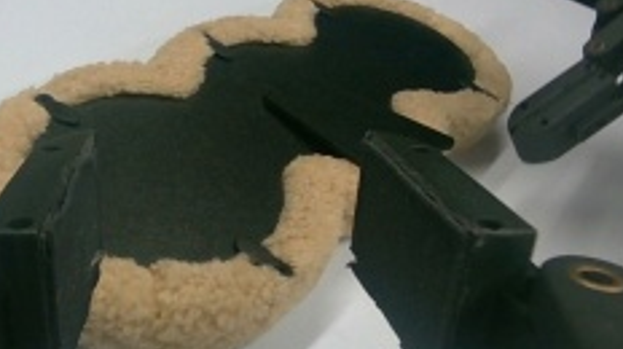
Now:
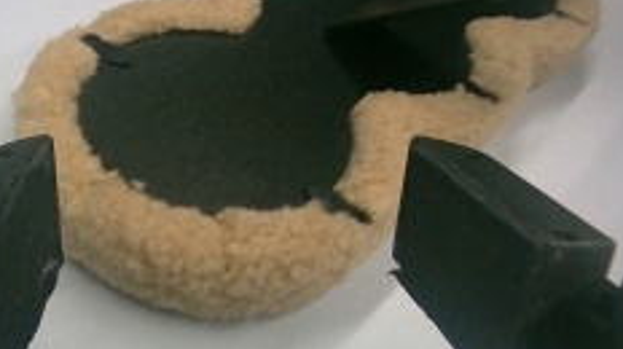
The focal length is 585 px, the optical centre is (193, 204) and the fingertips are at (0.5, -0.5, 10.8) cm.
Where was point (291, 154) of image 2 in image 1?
[225, 211]
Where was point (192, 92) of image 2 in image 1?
[136, 151]
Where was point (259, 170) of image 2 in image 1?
[194, 225]
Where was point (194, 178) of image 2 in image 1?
[133, 231]
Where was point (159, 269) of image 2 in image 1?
[95, 315]
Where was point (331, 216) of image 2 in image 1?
[257, 268]
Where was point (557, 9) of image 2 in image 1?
[473, 84]
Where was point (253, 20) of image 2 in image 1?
[197, 86]
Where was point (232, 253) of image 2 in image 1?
[162, 301]
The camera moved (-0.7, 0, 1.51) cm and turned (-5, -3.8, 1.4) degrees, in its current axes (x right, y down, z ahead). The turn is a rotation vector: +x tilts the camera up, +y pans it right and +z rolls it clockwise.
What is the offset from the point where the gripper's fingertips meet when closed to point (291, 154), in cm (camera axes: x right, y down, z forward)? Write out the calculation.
Match in image 1: (225, 211)
Lens distortion: small
With the camera's turn undone = (225, 211) rotated by (5, 3.8, -1.4) degrees = (264, 158)
Disparity in x = 264 - 291 = -27 px
Pixels from centre = 264 - 193 = 71 px
Depth = (focal length × move right - pixels from centre × move ahead) / disparity = (585 × (-0.7) - 71 × 1.51) / (-27) = (-409.5 - 107.21) / (-27) = -516.71 / (-27) = 19.1 cm
Right of the camera = (x - centre x) × depth / focal length = (291 - 193) × 19.1 / 585 = 3.2 cm
Down from the camera = (y - centre y) × depth / focal length = (154 - 204) × 19.1 / 585 = -1.6 cm
From the fingertips = (right, down, depth) - fingertips = (3.2, -1.6, 19.1) - (0.5, -0.5, 10.8) = (2.7, -1.1, 8.3) cm
If I closed now, would that point be between the fingertips? no
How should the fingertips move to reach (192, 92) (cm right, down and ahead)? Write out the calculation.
Match in image 1: (136, 151)
Lens distortion: small
With the camera's turn undone = (136, 151) rotated by (5, 3.8, -1.4) degrees = (173, 100)
Disparity in x = 173 - 192 = -19 px
Pixels from centre = 173 - 193 = -20 px
Depth = (focal length × move right - pixels from centre × move ahead) / disparity = (585 × (-0.7) - (-20) × 1.51) / (-19) = (-409.5 - (-30.2)) / (-19) = -379.3 / (-19) = 20.0 cm
Right of the camera = (x - centre x) × depth / focal length = (192 - 193) × 20.0 / 585 = 0.0 cm
Down from the camera = (y - centre y) × depth / focal length = (92 - 204) × 20.0 / 585 = -3.8 cm
From the fingertips = (right, down, depth) - fingertips = (0.0, -3.8, 20.0) - (0.5, -0.5, 10.8) = (-0.5, -3.3, 9.2) cm
If I closed now, would that point be between the fingertips? no
